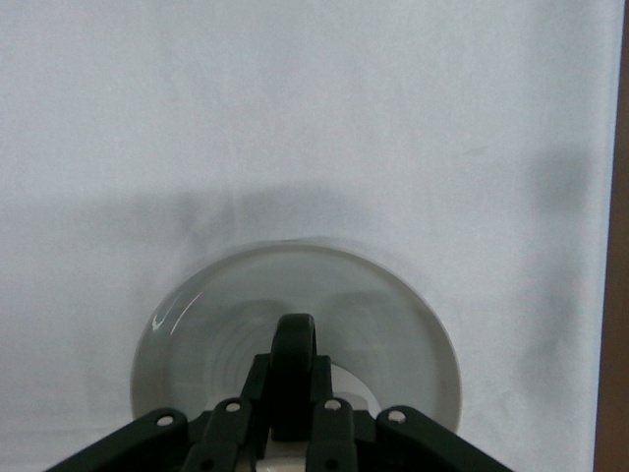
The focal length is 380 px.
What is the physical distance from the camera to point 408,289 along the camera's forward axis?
0.217 m

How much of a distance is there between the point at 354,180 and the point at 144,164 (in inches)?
4.63

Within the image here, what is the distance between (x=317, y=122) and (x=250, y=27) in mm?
61

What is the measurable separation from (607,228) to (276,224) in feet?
0.610

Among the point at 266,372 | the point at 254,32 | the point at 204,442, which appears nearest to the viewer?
the point at 204,442

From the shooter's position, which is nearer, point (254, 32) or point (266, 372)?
point (266, 372)

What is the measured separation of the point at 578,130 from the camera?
0.203 meters

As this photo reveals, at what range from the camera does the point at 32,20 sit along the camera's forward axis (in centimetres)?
20.2

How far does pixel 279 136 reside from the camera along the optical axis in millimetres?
208

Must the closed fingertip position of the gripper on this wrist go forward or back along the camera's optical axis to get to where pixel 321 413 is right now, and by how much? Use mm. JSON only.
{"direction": "back", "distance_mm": 51}

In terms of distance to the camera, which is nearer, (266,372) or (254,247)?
(266,372)

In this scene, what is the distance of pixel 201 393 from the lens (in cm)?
22.1

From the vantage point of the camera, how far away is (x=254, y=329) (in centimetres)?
21.5

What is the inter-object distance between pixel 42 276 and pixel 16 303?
25mm

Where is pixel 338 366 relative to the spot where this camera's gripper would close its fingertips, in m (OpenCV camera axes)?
(0.023, 0.015, 0.056)

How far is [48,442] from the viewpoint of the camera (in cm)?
24.2

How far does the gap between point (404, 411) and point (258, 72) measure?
0.177m

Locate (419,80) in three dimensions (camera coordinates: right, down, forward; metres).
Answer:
(0.054, -0.084, 0.202)

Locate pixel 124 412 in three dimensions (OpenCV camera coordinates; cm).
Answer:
(-12.1, 11.0, 23.7)

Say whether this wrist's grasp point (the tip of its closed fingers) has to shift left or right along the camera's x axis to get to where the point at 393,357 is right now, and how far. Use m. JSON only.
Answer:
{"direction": "right", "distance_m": 0.055}

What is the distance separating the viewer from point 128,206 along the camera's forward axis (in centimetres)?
21.7

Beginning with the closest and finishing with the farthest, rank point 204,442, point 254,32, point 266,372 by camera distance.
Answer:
point 204,442 < point 266,372 < point 254,32

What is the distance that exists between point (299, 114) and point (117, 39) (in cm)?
10.5

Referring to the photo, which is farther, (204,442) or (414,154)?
(414,154)

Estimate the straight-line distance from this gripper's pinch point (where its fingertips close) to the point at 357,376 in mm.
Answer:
69

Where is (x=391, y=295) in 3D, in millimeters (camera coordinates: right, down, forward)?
(42, 33, 215)

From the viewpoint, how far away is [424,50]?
0.653ft
